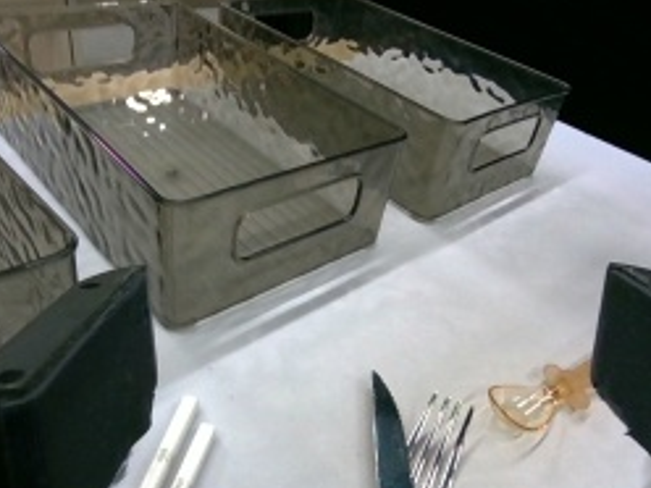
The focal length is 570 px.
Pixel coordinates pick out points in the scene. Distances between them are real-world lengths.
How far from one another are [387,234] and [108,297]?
0.304 meters

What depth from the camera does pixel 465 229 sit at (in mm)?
396

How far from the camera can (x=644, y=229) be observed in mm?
435

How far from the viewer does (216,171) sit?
0.401 metres

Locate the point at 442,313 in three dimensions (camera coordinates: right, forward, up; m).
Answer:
(0.066, 0.321, -0.039)

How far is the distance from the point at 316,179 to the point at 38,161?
7.38 inches

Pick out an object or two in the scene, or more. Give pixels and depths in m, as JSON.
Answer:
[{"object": "wooden-handled knife", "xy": [395, 478], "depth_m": 0.226}, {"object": "amber plastic spoon", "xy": [534, 402], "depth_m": 0.276}, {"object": "fork", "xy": [437, 439], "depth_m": 0.251}]

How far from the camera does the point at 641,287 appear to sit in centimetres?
8.3

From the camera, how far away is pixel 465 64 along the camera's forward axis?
0.491m

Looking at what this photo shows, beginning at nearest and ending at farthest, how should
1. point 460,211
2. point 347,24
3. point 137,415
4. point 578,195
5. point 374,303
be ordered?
point 137,415 < point 374,303 < point 460,211 < point 578,195 < point 347,24

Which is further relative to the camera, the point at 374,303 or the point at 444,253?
the point at 444,253

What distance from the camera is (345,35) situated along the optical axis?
574 mm

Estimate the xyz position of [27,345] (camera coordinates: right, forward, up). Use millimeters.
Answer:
(-36, 69, -12)

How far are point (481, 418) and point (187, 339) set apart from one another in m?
0.145

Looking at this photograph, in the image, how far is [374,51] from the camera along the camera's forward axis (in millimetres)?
557

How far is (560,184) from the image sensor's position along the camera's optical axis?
1.553ft

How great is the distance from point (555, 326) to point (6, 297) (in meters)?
0.277

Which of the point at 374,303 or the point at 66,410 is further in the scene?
the point at 374,303
